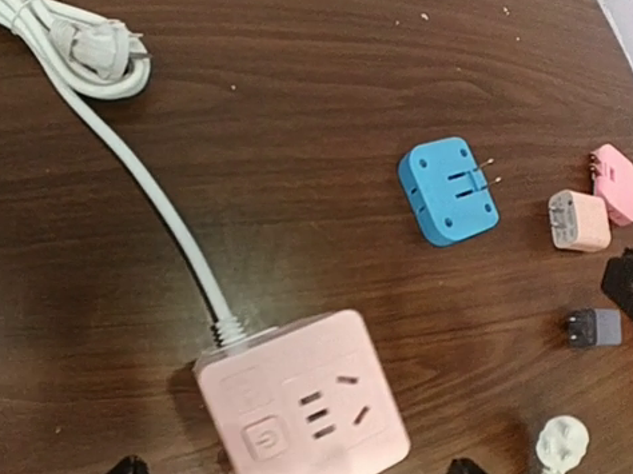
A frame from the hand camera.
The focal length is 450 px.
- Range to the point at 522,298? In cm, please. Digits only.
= 29.1
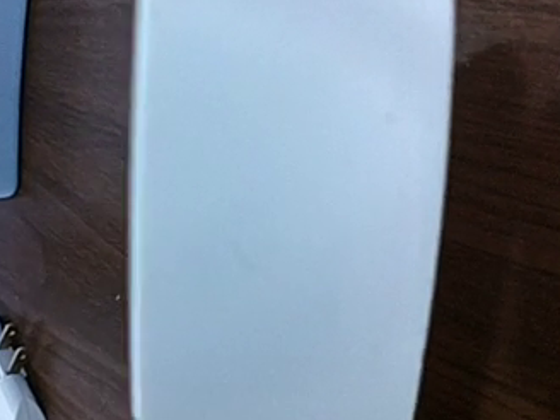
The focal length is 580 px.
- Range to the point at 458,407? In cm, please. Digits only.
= 11.1
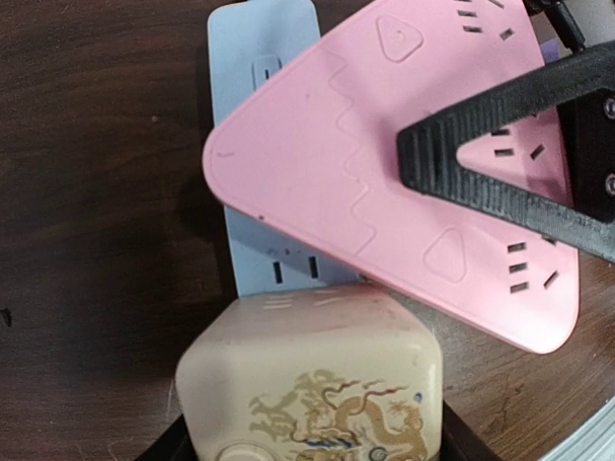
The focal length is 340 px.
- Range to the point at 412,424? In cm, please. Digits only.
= 6.0
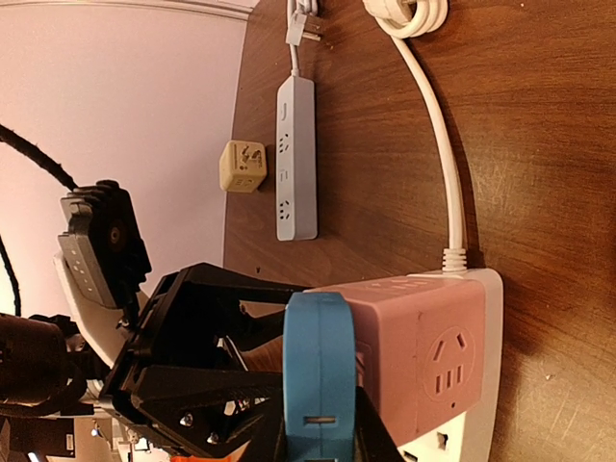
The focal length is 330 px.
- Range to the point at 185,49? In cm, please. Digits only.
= 61.5
